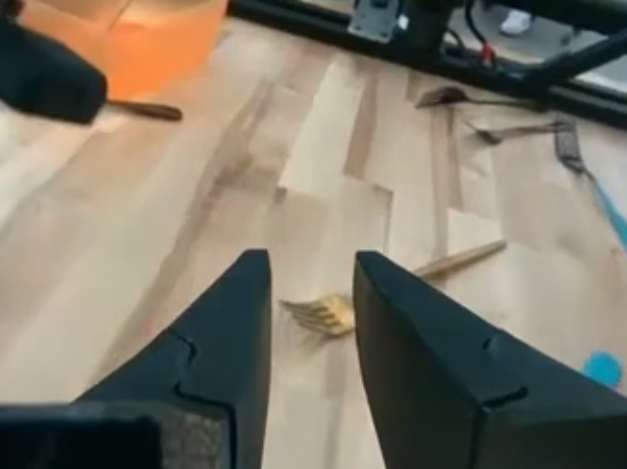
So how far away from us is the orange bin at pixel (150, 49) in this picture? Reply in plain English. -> From where the picture was taken, the orange bin is about 529 mm away.
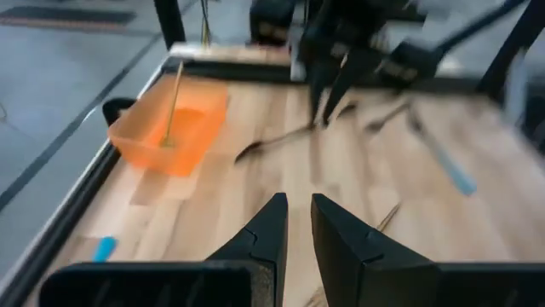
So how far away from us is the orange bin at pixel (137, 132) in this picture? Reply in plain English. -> From where the picture was taken, the orange bin is about 453 mm away.
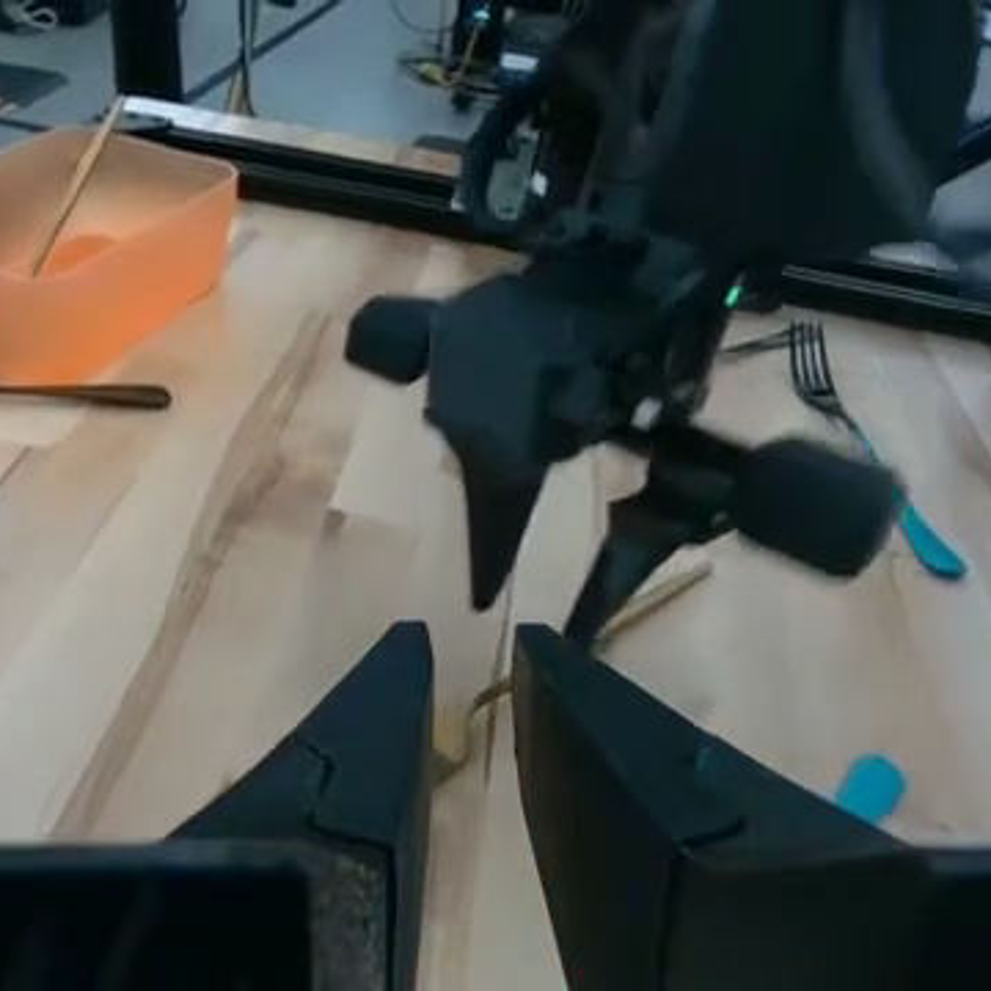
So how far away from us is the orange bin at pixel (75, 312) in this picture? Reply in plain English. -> From where the picture was taken, the orange bin is about 437 mm away.
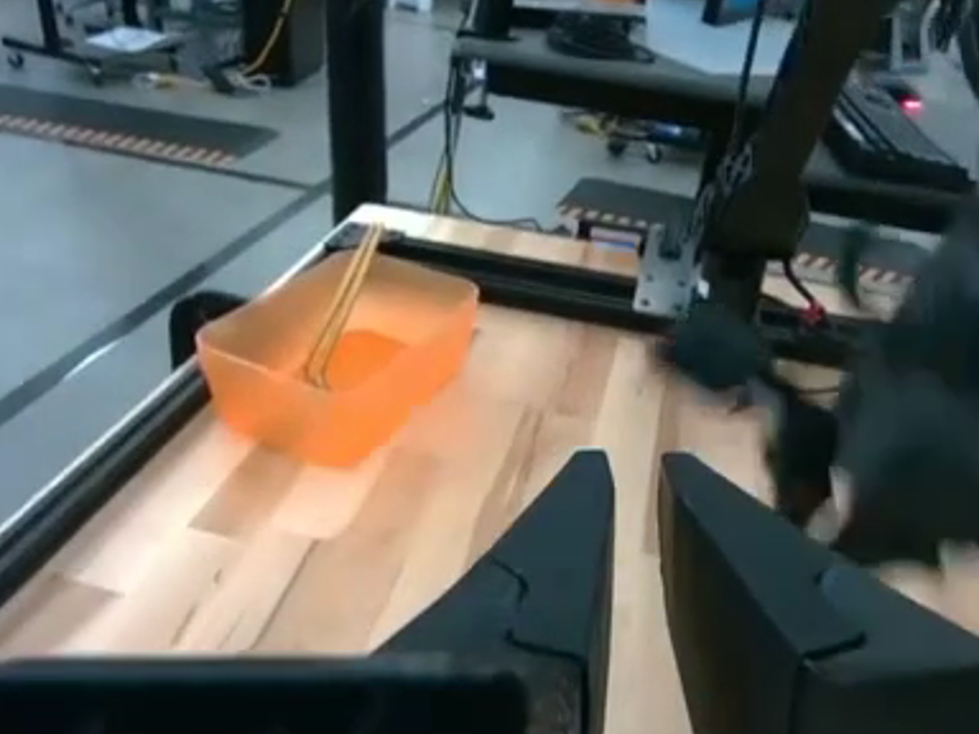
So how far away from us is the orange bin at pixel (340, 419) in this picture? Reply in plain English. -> From where the picture was taken, the orange bin is about 516 mm away.
